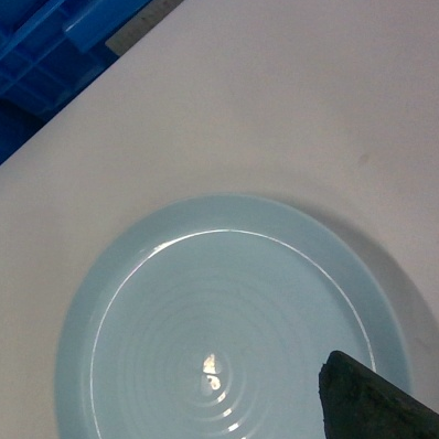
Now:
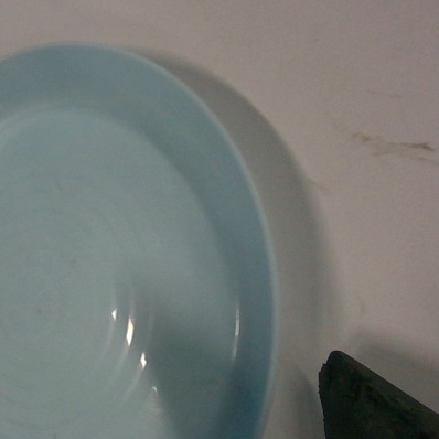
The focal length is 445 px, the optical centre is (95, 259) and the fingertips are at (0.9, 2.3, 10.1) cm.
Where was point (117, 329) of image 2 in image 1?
[273, 407]
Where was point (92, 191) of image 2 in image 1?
[263, 302]
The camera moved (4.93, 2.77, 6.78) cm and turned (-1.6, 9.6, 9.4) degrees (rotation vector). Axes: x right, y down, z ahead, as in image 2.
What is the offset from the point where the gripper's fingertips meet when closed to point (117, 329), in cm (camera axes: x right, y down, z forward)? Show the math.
In image 1: (273, 407)
Lens distortion: small
With the camera's turn undone = (273, 407) rotated by (1.6, -9.6, -9.4) degrees = (210, 363)
Shift in x = 210 − 117 = 93 px
Pixels from centre = 210 − 95 = 115 px
Depth = (focal length × move right − pixels from centre × move ahead) / shift = (445 × 4.93 − 115 × 6.78) / 93 = (2193.85 − 779.7) / 93 = 1414.15 / 93 = 15.2 cm
Right of the camera = (x − centre x) × depth / focal length = (117 − 95) × 15.2 / 445 = 0.8 cm
Down from the camera = (y − centre y) × depth / focal length = (329 − 259) × 15.2 / 445 = 2.4 cm
From the fingertips = (right, down, depth) − fingertips = (0.8, 2.4, 15.2) − (0.9, 2.3, 10.1) = (-0.1, 0.1, 5.1) cm
If I closed now, would that point be between the fingertips? no
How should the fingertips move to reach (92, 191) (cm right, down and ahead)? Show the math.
In image 1: (263, 302)
Lens distortion: small
With the camera's turn undone = (263, 302) rotated by (1.6, -9.6, -9.4) degrees = (186, 267)
Shift in x = 186 − 92 = 94 px
Pixels from centre = 186 − 95 = 91 px
Depth = (focal length × move right − pixels from centre × move ahead) / shift = (445 × 4.93 − 91 × 6.78) / 94 = (2193.85 − 616.98) / 94 = 1576.87 / 94 = 16.8 cm
Right of the camera = (x − centre x) × depth / focal length = (92 − 95) × 16.8 / 445 = -0.1 cm
Down from the camera = (y − centre y) × depth / focal length = (191 − 259) × 16.8 / 445 = -2.6 cm
From the fingertips = (right, down, depth) − fingertips = (-0.1, -2.6, 16.8) − (0.9, 2.3, 10.1) = (-1.0, -4.9, 6.7) cm
If I closed now, would that point be between the fingertips? no
